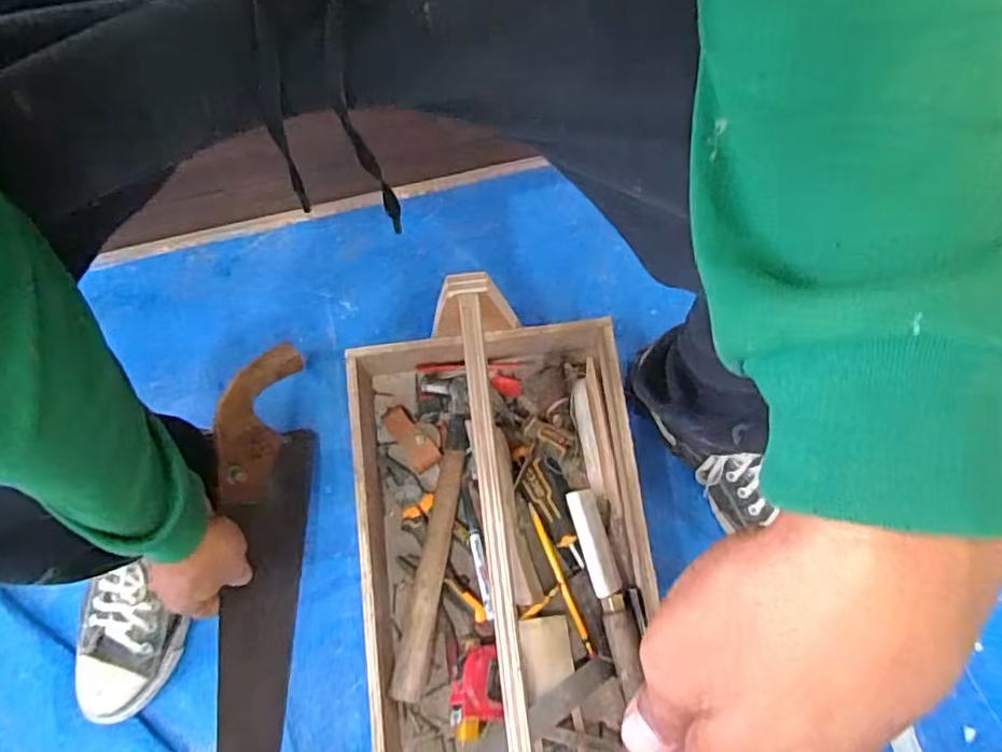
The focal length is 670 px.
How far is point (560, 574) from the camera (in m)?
0.647
